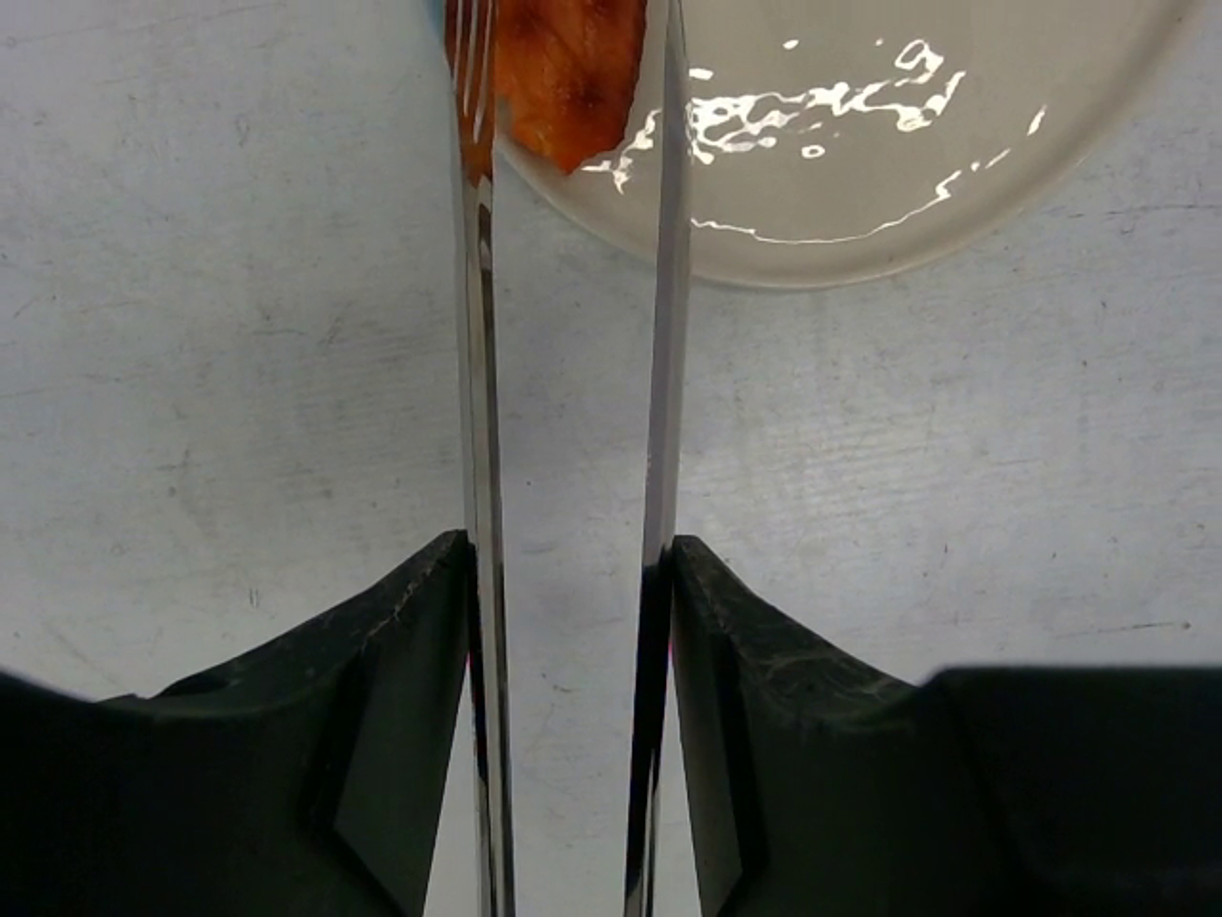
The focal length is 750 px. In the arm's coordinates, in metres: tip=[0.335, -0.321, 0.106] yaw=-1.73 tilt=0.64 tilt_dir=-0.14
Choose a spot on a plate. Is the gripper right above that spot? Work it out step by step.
Plate: at (871, 132)
Where the gripper would land: (586, 448)
Error right in the picture ≈ 0.079 m
Error up in the picture ≈ 0.093 m
Picture right, in the arm's axes = (cos(yaw), sin(yaw)) = (cos(-1.73), sin(-1.73)) = (-0.159, -0.987)
Picture up, in the arm's axes = (-sin(yaw), cos(yaw)) = (0.987, -0.159)
Move = error right × picture right + error up × picture up = 0.079 × (-0.159, -0.987) + 0.093 × (0.987, -0.159) = (0.079, -0.093) m
Goal = tip + move = (0.335, -0.321) + (0.079, -0.093) = (0.414, -0.414) m
Distance to move = √(0.079² + (-0.093)²) = 0.122 m
Lined up (within 0.02 m)? 0.122 ≥ 0.02, so no
